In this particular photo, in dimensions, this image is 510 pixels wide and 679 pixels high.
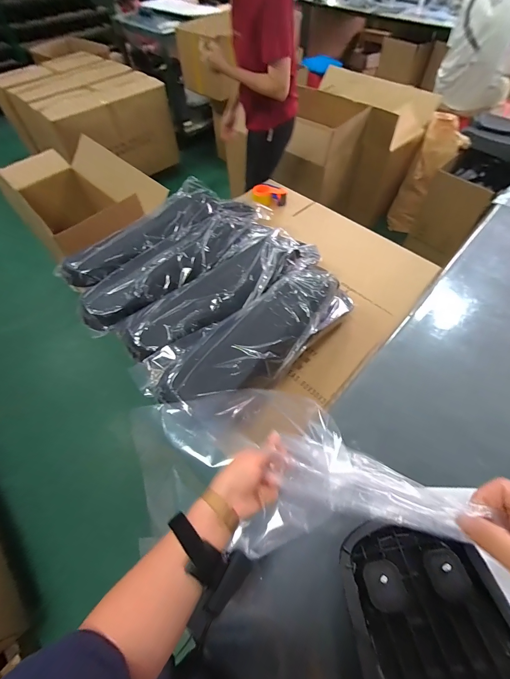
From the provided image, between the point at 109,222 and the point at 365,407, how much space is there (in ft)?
3.773

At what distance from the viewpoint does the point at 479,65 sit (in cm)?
175.0

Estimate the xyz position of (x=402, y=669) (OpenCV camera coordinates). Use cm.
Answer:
(16.4, 36.7, 33.3)

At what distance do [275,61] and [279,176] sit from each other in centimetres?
59.9

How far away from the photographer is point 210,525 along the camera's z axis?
14.51 inches

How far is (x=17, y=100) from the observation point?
1.846 m

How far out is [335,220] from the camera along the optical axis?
133.0cm

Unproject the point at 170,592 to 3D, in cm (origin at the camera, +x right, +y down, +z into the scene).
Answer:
(-9.3, 27.7, 32.8)

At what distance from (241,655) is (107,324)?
2.490 feet

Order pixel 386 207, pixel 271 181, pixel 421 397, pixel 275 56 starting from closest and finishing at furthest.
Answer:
pixel 421 397
pixel 275 56
pixel 271 181
pixel 386 207

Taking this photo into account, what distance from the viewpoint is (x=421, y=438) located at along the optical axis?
57.1cm

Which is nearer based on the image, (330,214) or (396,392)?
(396,392)

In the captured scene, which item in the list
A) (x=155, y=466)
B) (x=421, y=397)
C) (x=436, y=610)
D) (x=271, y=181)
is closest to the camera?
(x=436, y=610)

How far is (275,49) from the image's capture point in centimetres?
102.7

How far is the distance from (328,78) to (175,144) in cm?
110.3

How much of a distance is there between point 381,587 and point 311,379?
21.31 inches

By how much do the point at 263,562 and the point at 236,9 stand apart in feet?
5.436

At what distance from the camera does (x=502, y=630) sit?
34.5cm

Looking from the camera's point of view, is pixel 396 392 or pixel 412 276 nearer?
pixel 396 392

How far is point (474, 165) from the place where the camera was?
1.574 m

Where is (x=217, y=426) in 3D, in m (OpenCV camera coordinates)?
(-0.084, 0.198, 0.681)

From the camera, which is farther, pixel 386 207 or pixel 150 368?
pixel 386 207

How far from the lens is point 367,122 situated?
158.2 centimetres
